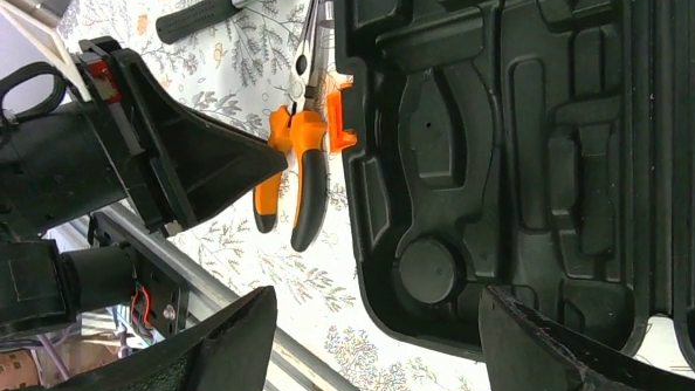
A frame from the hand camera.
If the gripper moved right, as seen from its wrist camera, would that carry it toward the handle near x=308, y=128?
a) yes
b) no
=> b)
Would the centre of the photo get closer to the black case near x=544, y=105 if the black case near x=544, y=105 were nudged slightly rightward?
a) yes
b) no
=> b)
